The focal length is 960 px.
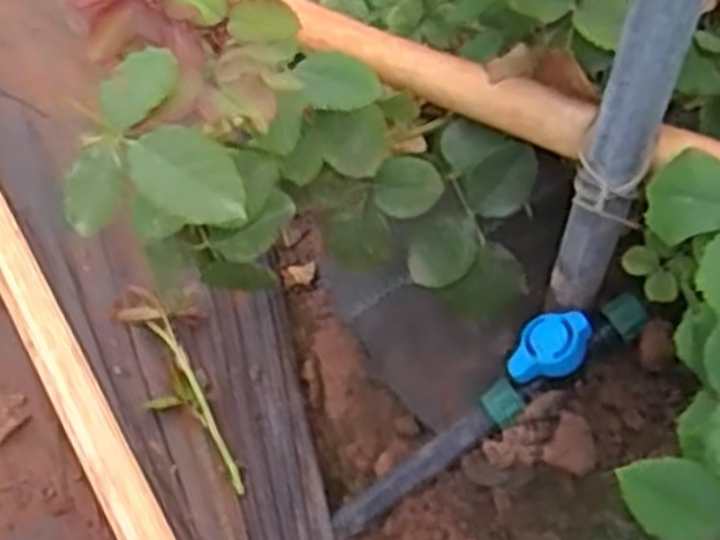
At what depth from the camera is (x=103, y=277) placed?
0.63 metres

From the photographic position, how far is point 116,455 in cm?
56.9

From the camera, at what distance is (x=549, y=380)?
51.9cm

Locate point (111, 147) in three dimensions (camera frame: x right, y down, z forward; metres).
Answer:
(-0.084, -0.041, 0.323)

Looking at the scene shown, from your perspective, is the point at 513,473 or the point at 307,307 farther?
the point at 307,307

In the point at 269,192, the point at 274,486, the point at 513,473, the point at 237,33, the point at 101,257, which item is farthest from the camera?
the point at 101,257

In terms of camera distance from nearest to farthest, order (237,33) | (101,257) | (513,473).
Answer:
1. (237,33)
2. (513,473)
3. (101,257)

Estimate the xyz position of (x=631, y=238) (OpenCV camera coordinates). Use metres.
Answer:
(0.135, -0.016, 0.486)

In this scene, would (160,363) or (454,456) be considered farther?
(160,363)

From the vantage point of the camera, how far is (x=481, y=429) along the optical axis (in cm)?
51.9

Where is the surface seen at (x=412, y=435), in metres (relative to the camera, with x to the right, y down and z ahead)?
(0.030, 0.095, 0.557)

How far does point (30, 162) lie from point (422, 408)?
0.34 metres

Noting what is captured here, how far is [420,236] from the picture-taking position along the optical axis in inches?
19.92

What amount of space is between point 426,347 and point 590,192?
168 millimetres

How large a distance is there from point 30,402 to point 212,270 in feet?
0.84

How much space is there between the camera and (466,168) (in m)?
0.49

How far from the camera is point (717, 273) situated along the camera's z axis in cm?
31.9

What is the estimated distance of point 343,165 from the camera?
45.6cm

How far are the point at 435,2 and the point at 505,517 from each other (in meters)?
0.29

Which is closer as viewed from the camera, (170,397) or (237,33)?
(237,33)

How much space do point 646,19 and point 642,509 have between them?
0.17 metres

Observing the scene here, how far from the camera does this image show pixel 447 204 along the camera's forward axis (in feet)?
1.63

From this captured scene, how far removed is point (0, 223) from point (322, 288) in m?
0.23
